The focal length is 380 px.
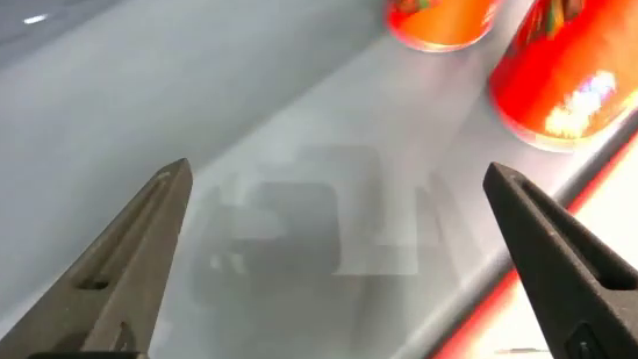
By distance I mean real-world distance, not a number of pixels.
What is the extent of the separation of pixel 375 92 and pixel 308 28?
2.70 inches

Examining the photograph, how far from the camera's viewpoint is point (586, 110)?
18.0 centimetres

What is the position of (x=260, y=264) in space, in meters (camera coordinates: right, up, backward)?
(-0.027, -0.039, -0.174)

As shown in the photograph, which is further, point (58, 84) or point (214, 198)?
point (58, 84)

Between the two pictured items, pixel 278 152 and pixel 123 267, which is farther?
pixel 278 152

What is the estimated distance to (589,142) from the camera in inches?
7.75

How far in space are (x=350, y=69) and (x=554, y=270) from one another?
0.169m

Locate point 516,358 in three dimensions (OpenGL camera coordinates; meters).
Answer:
(0.081, -0.074, -0.156)

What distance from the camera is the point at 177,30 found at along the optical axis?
0.836 ft

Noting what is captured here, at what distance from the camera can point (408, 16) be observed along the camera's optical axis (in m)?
0.223

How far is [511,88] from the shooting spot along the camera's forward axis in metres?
0.199

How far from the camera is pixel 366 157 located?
19.9 cm

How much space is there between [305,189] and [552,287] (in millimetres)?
120

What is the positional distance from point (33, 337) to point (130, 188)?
0.466ft

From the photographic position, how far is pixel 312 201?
0.618 feet

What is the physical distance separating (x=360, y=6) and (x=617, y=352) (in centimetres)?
23.9

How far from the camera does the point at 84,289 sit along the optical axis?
76mm

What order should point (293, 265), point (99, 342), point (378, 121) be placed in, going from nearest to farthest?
1. point (99, 342)
2. point (293, 265)
3. point (378, 121)

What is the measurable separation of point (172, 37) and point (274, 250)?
0.165 m

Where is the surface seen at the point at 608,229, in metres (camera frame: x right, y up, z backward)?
(0.137, -0.024, -0.182)

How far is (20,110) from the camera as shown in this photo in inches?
8.94

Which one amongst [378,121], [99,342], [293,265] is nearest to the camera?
[99,342]

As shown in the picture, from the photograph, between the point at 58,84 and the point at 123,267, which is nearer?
the point at 123,267
